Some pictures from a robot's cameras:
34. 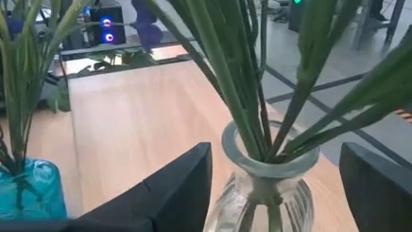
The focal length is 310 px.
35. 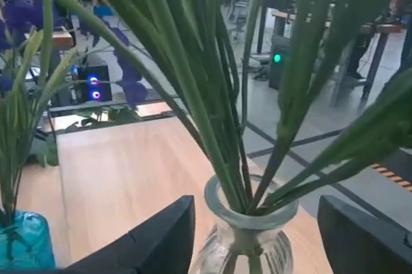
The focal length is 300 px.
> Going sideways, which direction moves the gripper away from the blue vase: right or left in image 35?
right
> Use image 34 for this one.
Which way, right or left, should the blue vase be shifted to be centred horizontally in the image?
right
